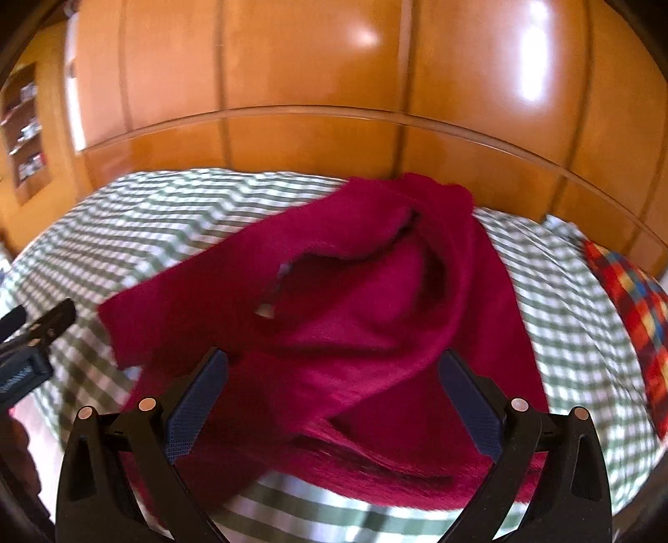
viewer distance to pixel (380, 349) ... 0.167 m
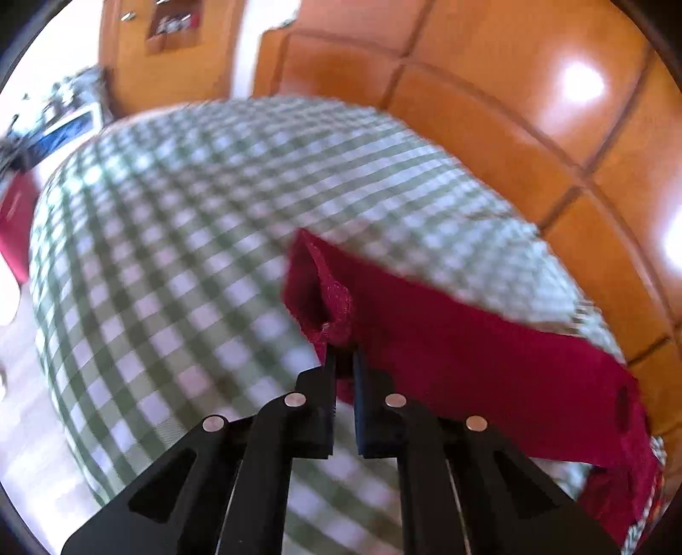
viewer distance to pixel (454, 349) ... 0.170 m
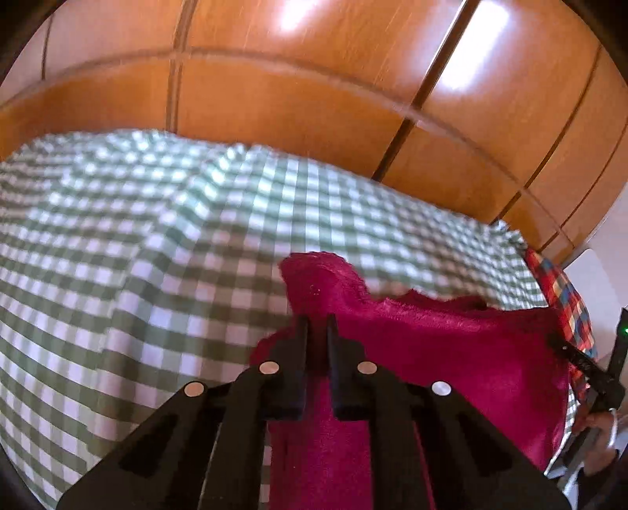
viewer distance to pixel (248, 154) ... 0.295 m
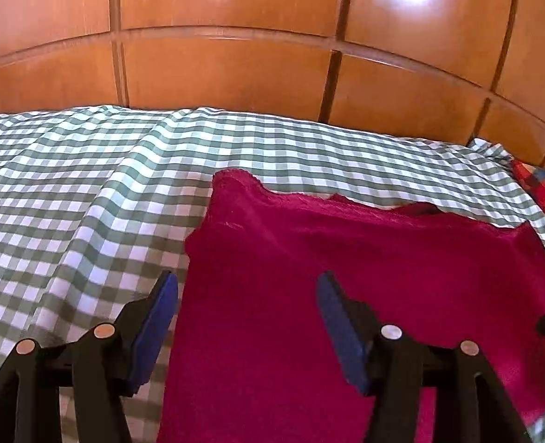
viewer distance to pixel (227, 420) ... 0.120 m
